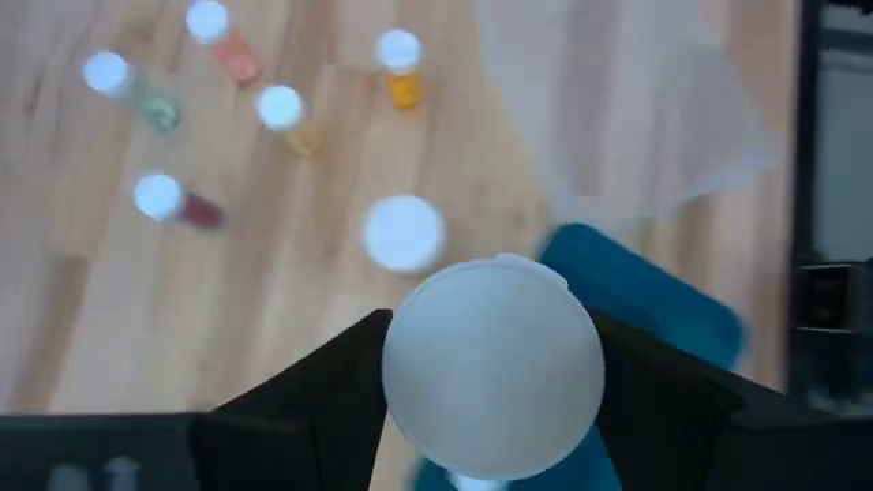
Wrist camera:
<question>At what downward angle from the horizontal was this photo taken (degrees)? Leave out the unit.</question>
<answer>81</answer>
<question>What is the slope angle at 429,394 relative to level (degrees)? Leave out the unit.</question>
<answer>9</answer>
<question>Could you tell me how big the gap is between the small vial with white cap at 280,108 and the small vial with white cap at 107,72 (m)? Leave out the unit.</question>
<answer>0.08</answer>
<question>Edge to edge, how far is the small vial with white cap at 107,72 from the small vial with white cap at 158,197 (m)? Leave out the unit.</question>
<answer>0.06</answer>
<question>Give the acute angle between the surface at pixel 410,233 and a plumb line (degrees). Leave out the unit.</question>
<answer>89</answer>
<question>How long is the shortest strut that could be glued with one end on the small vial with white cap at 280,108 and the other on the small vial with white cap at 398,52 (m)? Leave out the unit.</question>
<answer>0.05</answer>
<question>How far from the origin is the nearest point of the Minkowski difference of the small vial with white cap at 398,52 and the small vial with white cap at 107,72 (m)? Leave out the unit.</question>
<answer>0.15</answer>
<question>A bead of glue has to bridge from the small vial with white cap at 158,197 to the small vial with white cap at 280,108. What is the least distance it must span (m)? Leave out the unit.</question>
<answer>0.06</answer>
